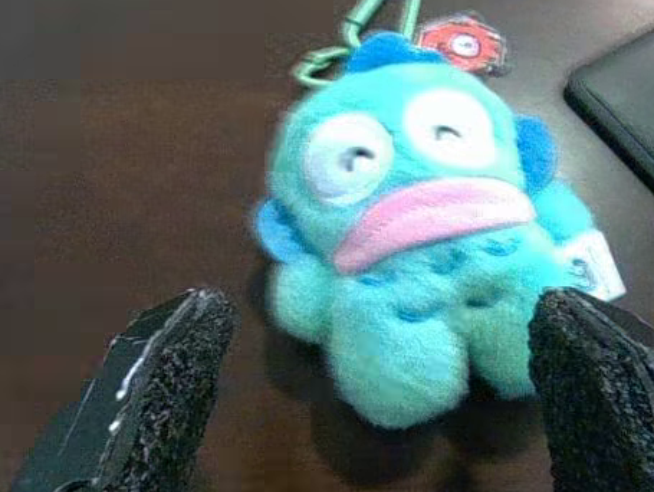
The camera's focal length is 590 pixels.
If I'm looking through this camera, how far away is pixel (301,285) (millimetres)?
135
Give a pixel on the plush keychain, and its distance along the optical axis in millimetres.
(418,232), 123 millimetres
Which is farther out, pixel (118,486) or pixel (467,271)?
pixel (467,271)
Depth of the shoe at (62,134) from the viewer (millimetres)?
Can't see any shoe.
